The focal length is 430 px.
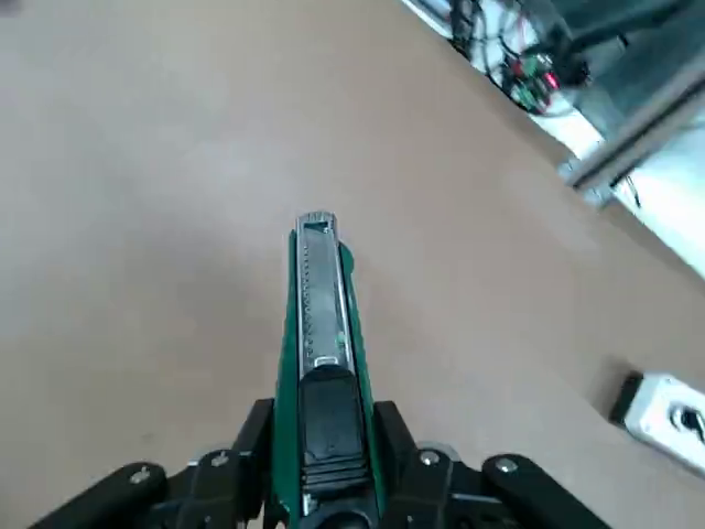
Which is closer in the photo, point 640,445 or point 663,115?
point 663,115

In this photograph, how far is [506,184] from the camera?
1.947ft

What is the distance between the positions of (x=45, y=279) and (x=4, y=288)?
5.2 centimetres

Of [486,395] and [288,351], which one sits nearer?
[288,351]

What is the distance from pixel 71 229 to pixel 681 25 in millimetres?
900

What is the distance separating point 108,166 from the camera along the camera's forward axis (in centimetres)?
59.8

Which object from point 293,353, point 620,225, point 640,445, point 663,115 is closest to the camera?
point 293,353

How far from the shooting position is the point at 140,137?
607 mm

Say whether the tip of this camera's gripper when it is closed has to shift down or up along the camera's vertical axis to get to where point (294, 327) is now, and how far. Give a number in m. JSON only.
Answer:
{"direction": "up", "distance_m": 0.030}

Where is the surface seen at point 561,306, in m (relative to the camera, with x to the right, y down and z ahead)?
(0.272, 0.053, 0.557)

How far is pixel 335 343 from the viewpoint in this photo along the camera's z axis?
0.522 feet

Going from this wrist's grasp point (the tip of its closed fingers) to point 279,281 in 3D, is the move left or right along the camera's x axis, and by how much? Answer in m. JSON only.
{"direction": "left", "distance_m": 0.090}

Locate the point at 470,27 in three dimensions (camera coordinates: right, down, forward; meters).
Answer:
(0.178, -0.365, 0.644)

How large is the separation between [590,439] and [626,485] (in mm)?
63

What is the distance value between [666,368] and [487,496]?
57.8 cm

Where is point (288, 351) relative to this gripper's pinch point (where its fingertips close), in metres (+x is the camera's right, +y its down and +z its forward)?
(-0.017, -0.022, 0.009)

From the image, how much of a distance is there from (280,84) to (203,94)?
4.47 inches

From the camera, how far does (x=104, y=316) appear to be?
1.810 ft

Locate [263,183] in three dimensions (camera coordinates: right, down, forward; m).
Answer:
(-0.125, -0.116, 0.594)

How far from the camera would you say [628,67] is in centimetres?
59.3

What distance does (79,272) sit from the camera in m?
0.565

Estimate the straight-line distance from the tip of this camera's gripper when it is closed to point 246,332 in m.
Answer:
0.416

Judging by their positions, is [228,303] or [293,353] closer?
[293,353]

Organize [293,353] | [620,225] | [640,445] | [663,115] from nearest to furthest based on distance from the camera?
[293,353]
[663,115]
[640,445]
[620,225]

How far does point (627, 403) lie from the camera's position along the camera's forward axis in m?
0.507

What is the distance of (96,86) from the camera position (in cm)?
62.2

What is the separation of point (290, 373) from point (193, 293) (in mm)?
443
